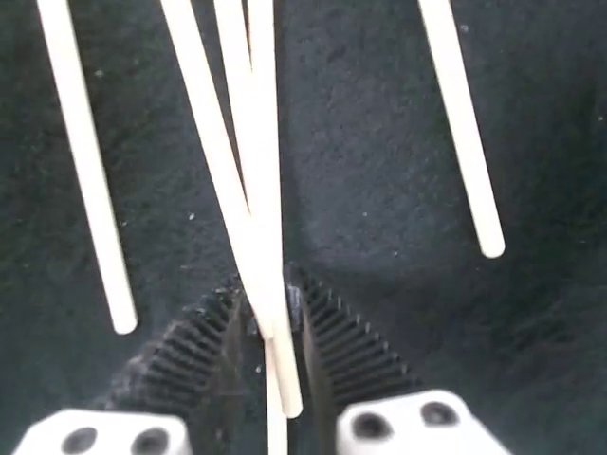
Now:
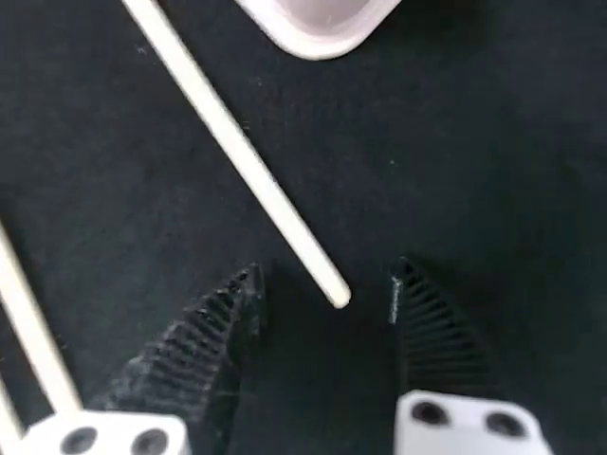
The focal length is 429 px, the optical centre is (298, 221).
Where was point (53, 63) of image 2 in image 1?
out of view
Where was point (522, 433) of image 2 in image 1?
on the gripper
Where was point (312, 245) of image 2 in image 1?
[477, 195]
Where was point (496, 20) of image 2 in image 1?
out of view
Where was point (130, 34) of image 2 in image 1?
out of view
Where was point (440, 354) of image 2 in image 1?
on the gripper
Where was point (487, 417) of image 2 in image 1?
on the gripper
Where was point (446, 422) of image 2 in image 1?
on the gripper
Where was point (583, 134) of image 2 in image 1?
out of view
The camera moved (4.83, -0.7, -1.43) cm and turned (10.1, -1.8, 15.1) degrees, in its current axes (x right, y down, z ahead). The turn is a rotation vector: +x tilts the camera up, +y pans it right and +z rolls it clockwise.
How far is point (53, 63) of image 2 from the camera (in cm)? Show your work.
Same point in image 1: out of view, so can't triangulate
Depth by eye ~ 12.7 cm
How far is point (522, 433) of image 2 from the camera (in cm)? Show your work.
Same point in image 1: it moves with the camera, so can't triangulate
Depth by eye ~ 7.3 cm
